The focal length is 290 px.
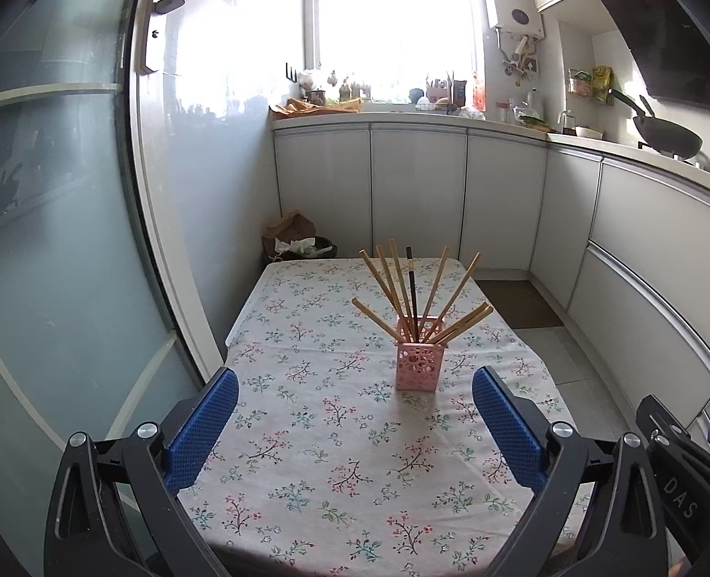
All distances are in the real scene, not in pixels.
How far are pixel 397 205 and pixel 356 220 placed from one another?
187 millimetres

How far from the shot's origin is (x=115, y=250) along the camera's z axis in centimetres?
26.2

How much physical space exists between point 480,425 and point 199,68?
954mm

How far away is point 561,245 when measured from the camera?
0.98 metres

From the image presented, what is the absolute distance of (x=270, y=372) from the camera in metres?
0.49

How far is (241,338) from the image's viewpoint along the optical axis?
0.55m

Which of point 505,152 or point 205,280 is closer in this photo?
point 205,280

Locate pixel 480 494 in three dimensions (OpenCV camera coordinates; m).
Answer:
(0.158, 0.260, 0.270)

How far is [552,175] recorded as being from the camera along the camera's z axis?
0.98 m

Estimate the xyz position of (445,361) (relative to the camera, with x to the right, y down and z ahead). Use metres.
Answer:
(0.166, 0.133, 0.499)

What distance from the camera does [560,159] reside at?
0.90 metres

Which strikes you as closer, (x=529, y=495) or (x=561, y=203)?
(x=529, y=495)

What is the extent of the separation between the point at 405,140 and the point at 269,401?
1.05 meters

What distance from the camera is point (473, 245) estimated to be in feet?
4.11

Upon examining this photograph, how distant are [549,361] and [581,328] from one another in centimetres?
19.0

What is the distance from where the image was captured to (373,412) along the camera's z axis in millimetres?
411

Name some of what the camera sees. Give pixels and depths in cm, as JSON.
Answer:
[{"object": "table", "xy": [310, 452], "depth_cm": 34.9}]

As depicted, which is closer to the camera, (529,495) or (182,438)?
(182,438)
